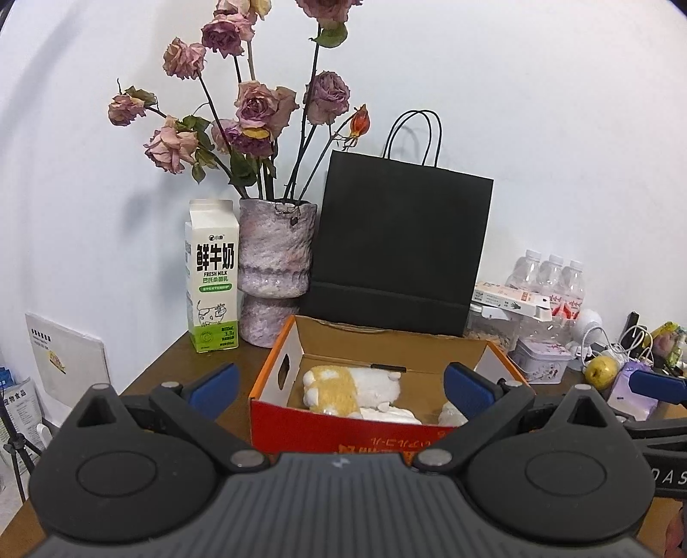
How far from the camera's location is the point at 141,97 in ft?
1.161

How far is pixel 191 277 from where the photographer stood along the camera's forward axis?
423 mm

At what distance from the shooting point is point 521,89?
1.552 feet

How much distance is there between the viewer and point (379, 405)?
36.6 cm

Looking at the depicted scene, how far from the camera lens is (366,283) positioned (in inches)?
18.93

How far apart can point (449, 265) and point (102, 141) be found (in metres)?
0.783

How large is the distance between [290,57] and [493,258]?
21.60 inches

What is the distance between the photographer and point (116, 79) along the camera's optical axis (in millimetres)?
489

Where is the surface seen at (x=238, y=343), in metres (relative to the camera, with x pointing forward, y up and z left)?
(0.509, -0.096, 0.173)

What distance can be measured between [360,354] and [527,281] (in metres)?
0.356

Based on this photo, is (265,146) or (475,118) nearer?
(265,146)

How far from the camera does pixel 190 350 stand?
1.508 feet

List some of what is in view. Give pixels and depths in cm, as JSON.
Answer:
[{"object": "black paper bag", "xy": [399, 258], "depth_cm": 46.9}, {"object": "open cardboard box", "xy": [275, 408], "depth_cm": 26.9}, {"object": "milk carton", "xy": [213, 275], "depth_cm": 43.9}, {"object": "yellow-and-white plush toy", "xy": [348, 386], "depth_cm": 33.5}]

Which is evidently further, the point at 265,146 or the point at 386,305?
the point at 386,305

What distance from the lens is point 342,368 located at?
377mm

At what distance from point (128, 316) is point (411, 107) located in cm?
76.2

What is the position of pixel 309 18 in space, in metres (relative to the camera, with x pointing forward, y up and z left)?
(0.457, 0.518, 0.063)

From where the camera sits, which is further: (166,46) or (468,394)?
(166,46)
